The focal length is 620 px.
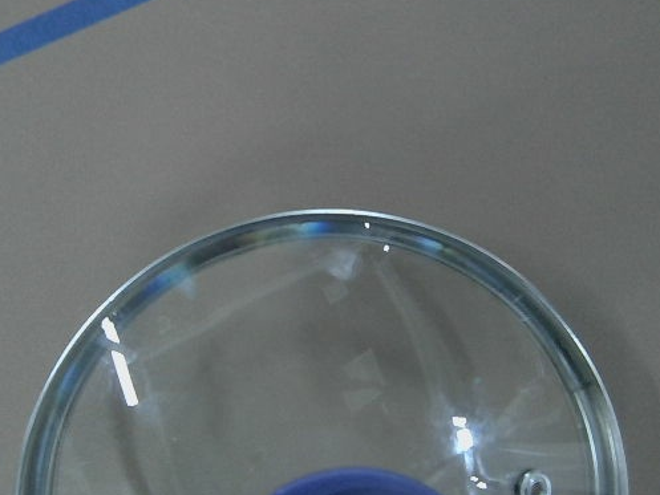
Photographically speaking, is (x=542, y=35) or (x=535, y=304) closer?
(x=535, y=304)

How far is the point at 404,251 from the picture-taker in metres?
0.200

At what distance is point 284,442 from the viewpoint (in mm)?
199

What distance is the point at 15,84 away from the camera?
203mm

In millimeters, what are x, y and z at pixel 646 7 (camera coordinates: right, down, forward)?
(109, -83, 222)

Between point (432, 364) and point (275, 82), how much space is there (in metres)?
0.108

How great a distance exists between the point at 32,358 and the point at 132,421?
0.043 meters

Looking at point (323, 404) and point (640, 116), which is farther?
point (640, 116)

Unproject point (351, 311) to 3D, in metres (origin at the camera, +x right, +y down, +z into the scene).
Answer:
(0.007, 0.021, 0.201)

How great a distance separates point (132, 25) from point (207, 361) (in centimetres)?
11.5

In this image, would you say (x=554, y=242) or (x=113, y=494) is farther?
(x=554, y=242)

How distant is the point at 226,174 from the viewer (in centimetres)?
20.9

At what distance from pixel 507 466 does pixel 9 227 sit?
7.14 inches

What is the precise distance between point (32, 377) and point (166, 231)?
0.068m

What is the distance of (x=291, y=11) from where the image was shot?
21.1cm

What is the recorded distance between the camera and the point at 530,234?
0.218 metres

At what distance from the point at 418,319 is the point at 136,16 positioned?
5.44 inches

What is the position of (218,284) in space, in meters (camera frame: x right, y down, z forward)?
(-0.036, 0.012, 0.196)

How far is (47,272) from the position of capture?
20.4cm

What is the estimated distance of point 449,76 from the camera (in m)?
0.216

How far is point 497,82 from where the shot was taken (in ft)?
0.713
